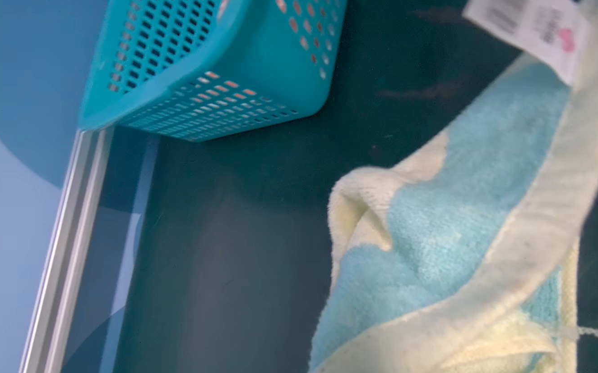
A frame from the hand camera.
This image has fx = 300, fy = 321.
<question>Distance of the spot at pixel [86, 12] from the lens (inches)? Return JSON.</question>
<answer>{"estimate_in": 16.0}</answer>
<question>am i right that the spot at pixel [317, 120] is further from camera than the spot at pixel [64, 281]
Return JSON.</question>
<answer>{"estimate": false}</answer>
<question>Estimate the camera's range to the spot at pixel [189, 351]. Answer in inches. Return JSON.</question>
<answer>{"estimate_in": 10.4}</answer>
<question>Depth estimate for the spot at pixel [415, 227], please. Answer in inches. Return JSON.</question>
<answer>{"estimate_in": 4.7}</answer>
